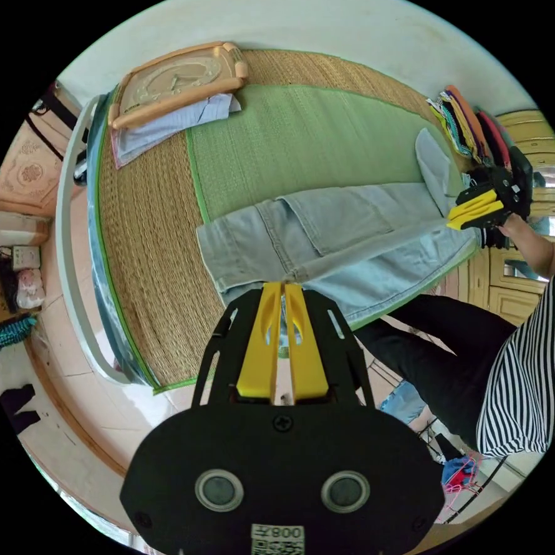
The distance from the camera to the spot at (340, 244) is 283 mm.
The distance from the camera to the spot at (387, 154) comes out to 315 mm.
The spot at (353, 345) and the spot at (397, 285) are 320 mm apart.
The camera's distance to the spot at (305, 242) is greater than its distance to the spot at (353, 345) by 203 mm.
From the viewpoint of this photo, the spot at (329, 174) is 292 mm away.
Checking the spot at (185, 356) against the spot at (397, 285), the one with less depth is the spot at (185, 356).
